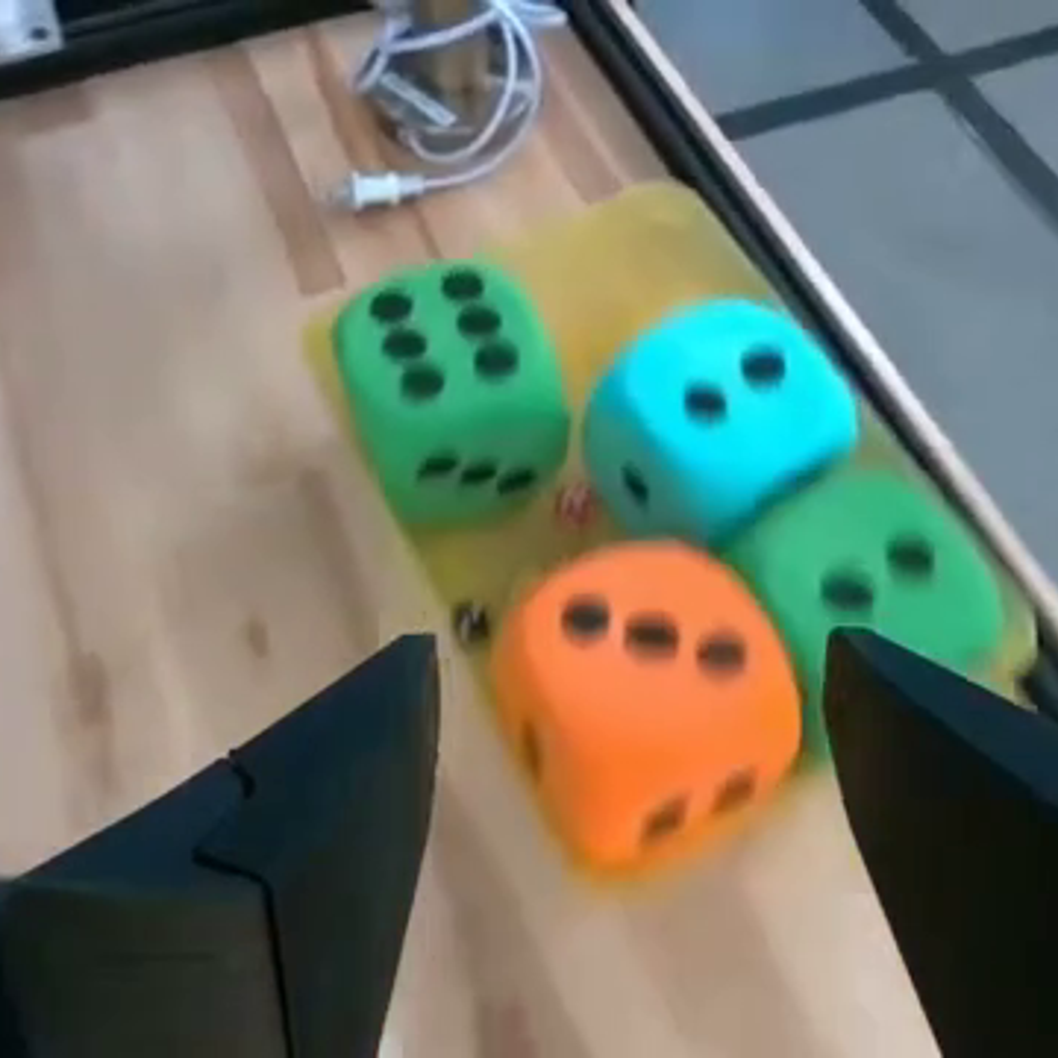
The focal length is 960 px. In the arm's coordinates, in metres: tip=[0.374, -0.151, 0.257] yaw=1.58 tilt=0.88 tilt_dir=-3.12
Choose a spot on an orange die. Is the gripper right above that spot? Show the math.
Orange die: pixel (648, 703)
Going straight down, the gripper lands at: (602, 953)
Error right in the picture ~ 0.012 m
Error up in the picture ~ 0.059 m
Picture right, in the arm's axes = (cos(yaw), sin(yaw)) = (cos(1.58), sin(1.58)) = (-0.009, 1.000)
Picture up, in the arm's axes = (-sin(yaw), cos(yaw)) = (-1.000, -0.009)
Move = error right * picture right + error up * picture up = 0.012 * (-0.009, 1.000) + 0.059 * (-1.000, -0.009) = (-0.059, 0.011) m
Goal = tip + move = (0.374, -0.151) + (-0.059, 0.011) = (0.315, -0.140) m
Distance to move = sqrt((-0.059)**2 + 0.011**2) = 0.060 m
Lined up (within 0.02 m)? 0.060 >= 0.02, so no
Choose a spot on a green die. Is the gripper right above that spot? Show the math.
Green die: pixel (439, 336)
Going straight down, the gripper lands at: (602, 953)
Error right in the picture ~ -0.061 m
Error up in the picture ~ 0.203 m
Picture right, in the arm's axes = (cos(yaw), sin(yaw)) = (cos(1.58), sin(1.58)) = (-0.009, 1.000)
Picture up, in the arm's axes = (-sin(yaw), cos(yaw)) = (-1.000, -0.009)
Move = error right * picture right + error up * picture up = -0.061 * (-0.009, 1.000) + 0.203 * (-1.000, -0.009) = (-0.202, -0.063) m
Goal = tip + move = (0.374, -0.151) + (-0.202, -0.063) = (0.172, -0.214) m
Distance to move = sqrt((-0.202)**2 + (-0.063)**2) = 0.212 m
Lined up (within 0.02 m)? 0.212 >= 0.02, so no
